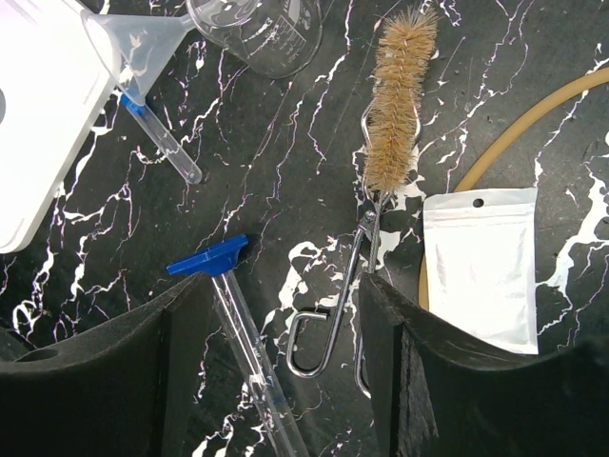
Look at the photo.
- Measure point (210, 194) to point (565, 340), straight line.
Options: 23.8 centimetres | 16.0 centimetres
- 23.8 centimetres
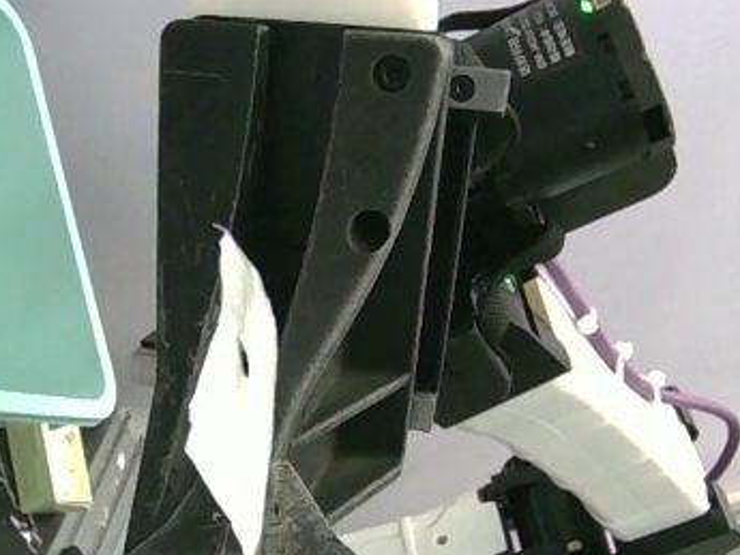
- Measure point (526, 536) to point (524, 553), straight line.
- 1.4 centimetres.
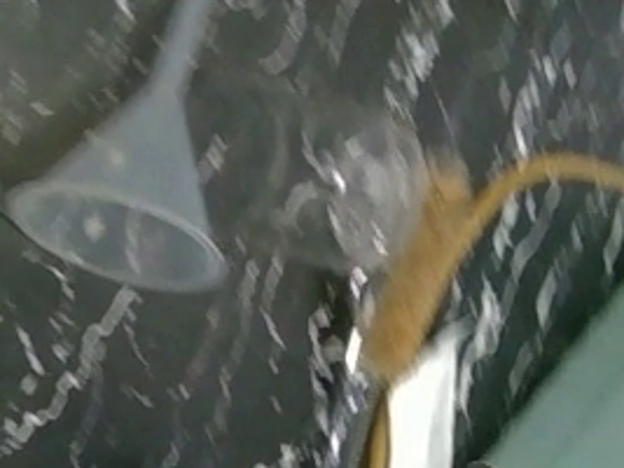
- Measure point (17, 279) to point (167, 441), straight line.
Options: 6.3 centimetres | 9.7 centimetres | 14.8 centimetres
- 9.7 centimetres
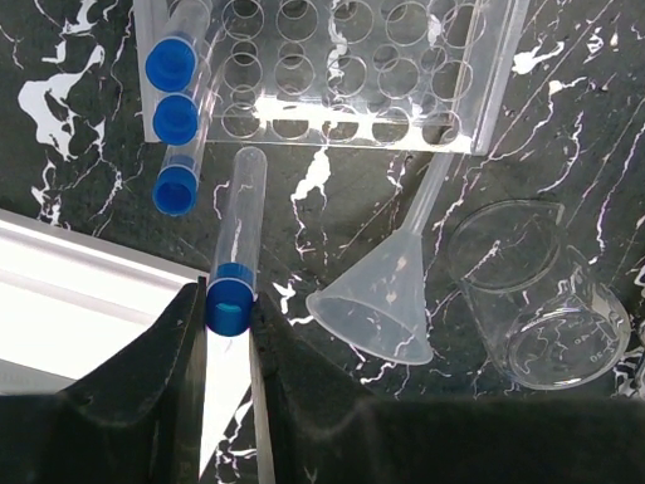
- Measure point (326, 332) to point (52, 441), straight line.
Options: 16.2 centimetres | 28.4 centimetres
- 28.4 centimetres
